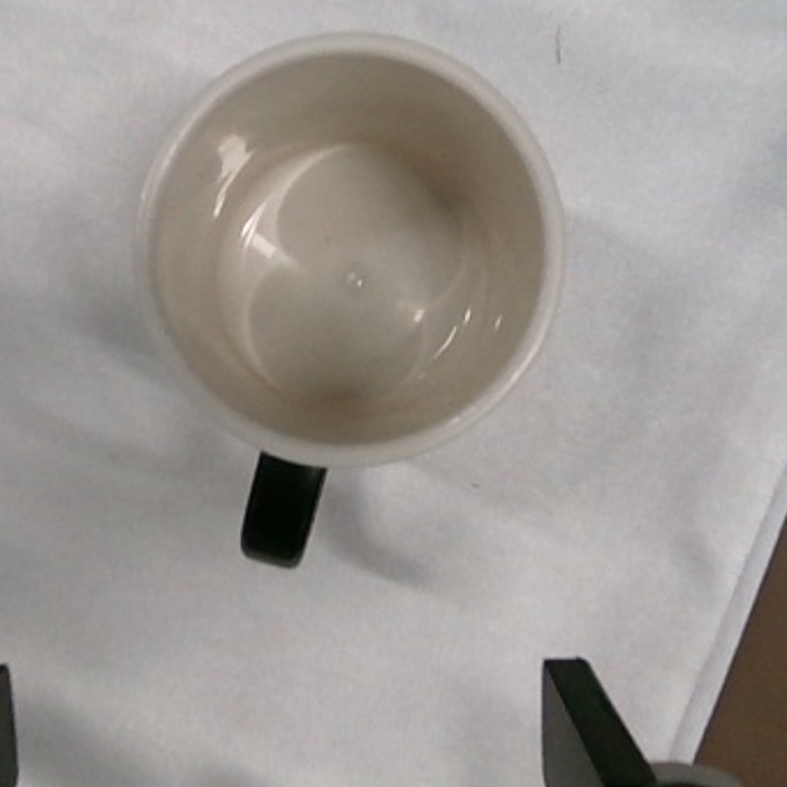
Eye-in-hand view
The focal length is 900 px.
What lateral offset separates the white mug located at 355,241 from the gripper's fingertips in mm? 17 mm right
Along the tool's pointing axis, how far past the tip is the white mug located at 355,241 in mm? approx. 127 mm
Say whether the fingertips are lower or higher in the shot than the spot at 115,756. higher
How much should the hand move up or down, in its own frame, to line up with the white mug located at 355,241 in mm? 79 mm up
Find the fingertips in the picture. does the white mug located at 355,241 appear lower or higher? higher
